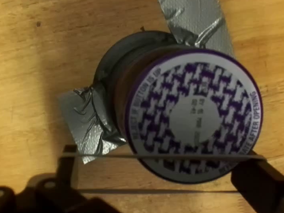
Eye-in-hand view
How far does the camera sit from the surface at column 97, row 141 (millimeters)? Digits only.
276
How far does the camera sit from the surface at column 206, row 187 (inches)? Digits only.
11.8
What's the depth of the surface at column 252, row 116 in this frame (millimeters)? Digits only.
148
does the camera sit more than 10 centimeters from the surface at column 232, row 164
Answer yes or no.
yes
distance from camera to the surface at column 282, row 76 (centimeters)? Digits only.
29.0
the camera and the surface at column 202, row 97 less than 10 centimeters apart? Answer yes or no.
no
